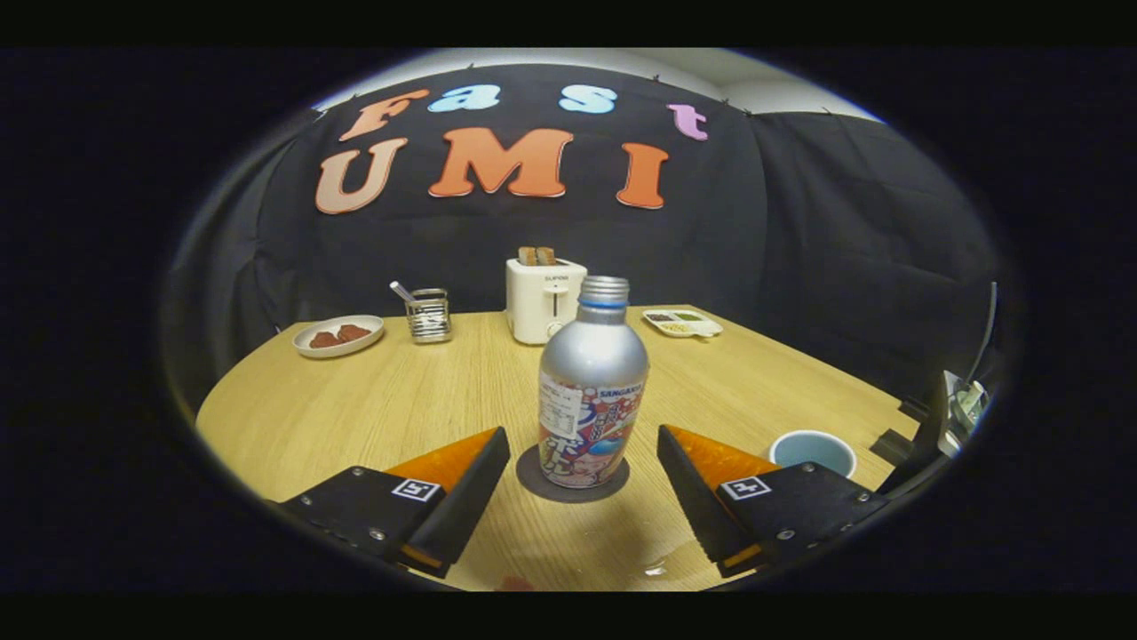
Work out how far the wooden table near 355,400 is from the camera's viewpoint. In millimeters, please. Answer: 276 mm
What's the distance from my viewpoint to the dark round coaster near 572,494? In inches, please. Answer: 7.5 in
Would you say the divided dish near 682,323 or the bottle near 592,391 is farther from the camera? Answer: the divided dish
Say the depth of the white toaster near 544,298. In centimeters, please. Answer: 46.0 cm
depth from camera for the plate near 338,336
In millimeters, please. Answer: 414 mm
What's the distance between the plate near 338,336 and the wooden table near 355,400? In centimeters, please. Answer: 23.7 cm
